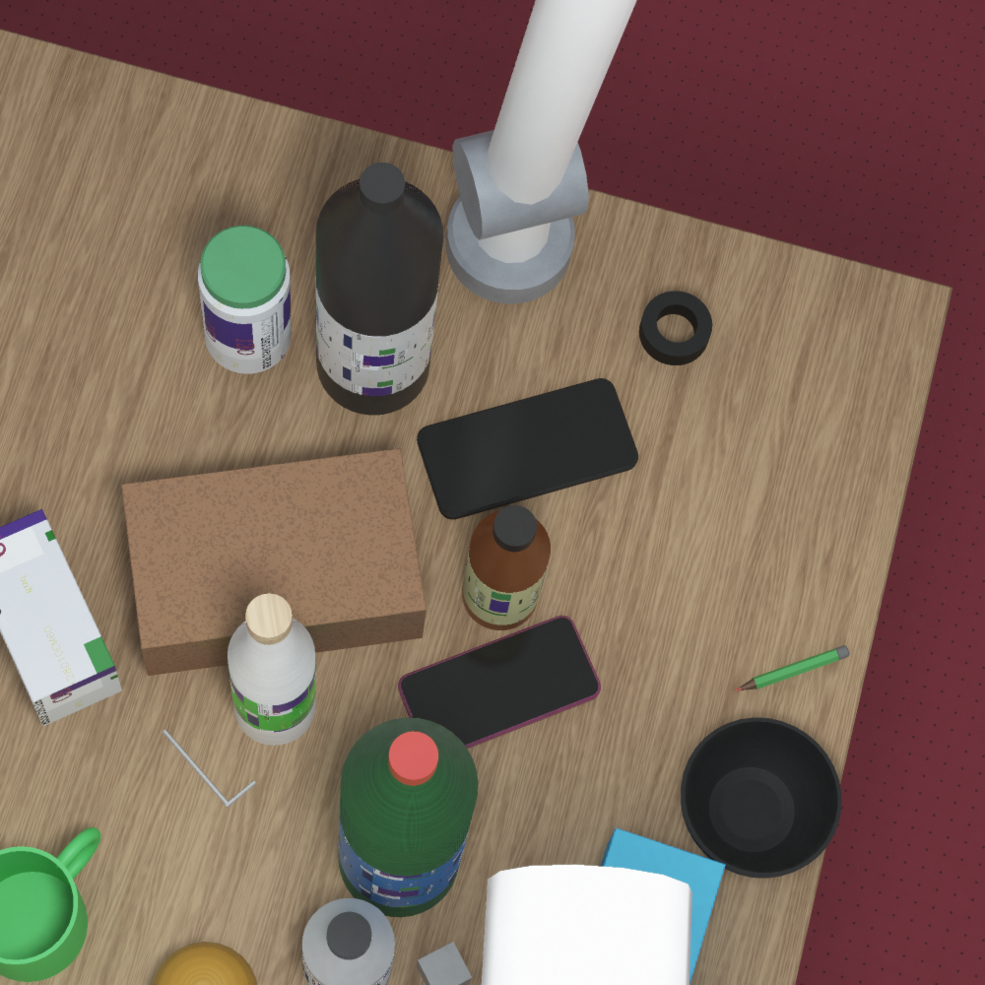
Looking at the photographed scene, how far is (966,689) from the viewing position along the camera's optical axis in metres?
2.902

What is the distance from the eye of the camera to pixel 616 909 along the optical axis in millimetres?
1137

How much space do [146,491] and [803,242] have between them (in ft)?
4.623

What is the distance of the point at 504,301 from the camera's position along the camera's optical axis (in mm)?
1991

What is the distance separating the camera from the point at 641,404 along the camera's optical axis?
6.488 ft

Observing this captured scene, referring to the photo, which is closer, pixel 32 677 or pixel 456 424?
pixel 32 677

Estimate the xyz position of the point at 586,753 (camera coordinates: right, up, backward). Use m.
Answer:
(0.069, -0.192, -1.882)

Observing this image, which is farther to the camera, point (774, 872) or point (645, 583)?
point (645, 583)

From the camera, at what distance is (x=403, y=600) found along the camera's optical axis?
1.835 meters

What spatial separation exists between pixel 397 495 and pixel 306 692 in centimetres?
17.1

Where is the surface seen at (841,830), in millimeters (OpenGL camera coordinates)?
(388, -376, -2838)

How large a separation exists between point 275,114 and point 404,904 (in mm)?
653

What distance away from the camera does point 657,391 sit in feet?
6.502

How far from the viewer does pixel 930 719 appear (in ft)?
9.474

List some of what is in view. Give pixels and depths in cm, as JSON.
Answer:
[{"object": "block", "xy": [444, 967], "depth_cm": 179.5}, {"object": "jar", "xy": [245, 299], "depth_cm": 183.7}]

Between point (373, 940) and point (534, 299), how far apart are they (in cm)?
54.7

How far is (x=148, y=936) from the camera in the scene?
181.7cm

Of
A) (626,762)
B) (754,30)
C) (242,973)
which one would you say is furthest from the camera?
(754,30)
